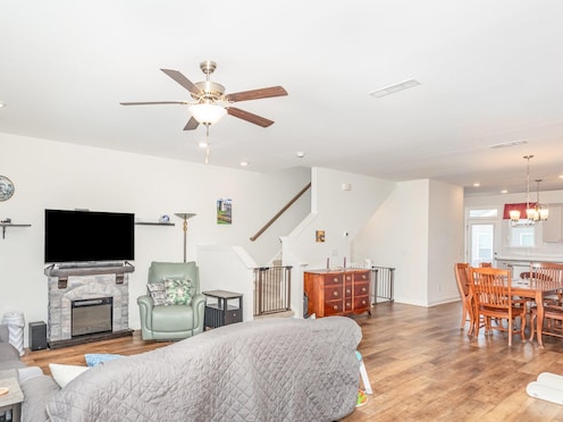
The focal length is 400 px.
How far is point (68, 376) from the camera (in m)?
1.939
